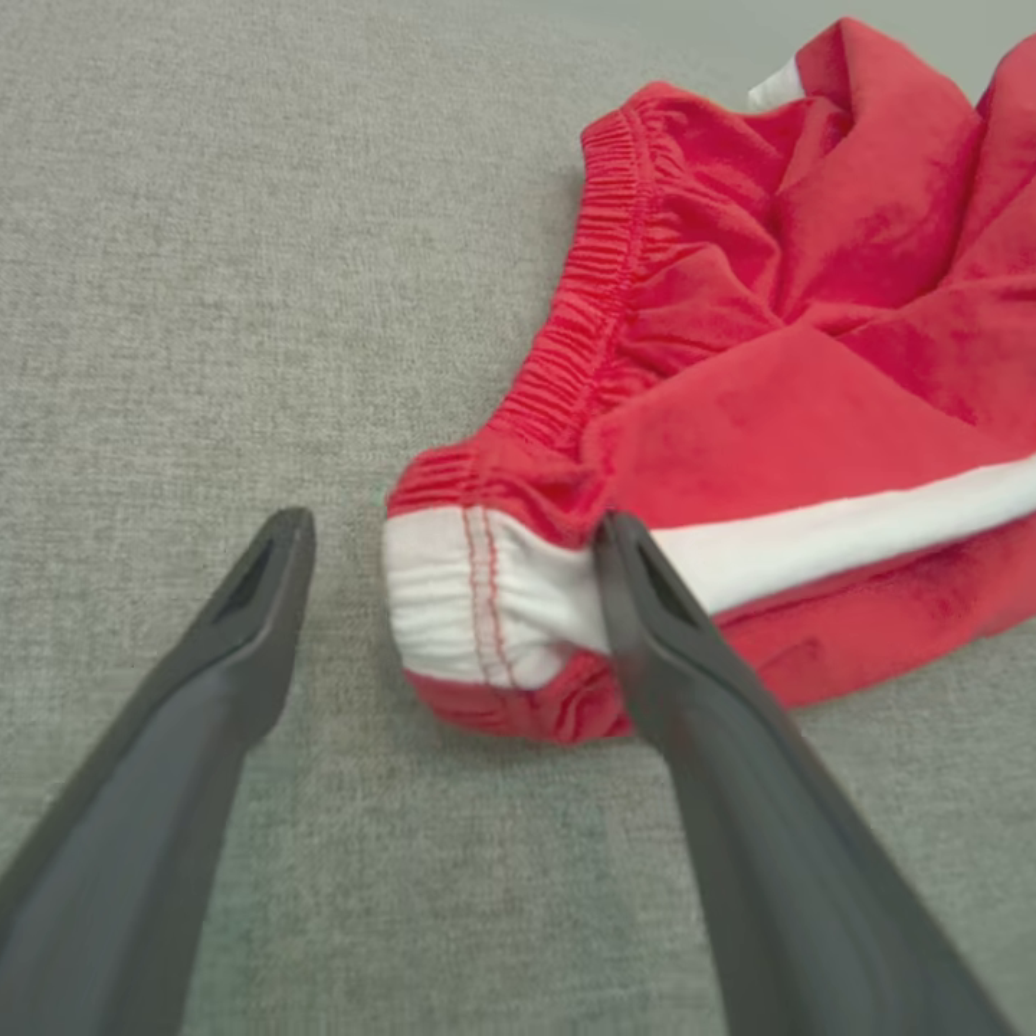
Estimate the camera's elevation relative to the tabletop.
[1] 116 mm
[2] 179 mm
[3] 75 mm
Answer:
[1] 116 mm
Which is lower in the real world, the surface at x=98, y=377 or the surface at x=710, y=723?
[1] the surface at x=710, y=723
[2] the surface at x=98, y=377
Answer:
[2] the surface at x=98, y=377
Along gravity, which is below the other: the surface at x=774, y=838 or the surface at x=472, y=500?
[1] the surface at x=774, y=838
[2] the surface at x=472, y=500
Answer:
[2] the surface at x=472, y=500
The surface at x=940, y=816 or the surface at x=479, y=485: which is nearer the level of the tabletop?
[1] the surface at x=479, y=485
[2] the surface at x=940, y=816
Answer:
[2] the surface at x=940, y=816
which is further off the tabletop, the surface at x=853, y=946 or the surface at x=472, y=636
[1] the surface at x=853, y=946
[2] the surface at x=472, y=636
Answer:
[1] the surface at x=853, y=946
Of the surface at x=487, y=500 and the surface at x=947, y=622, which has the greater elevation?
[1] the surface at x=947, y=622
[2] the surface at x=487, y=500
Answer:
[2] the surface at x=487, y=500
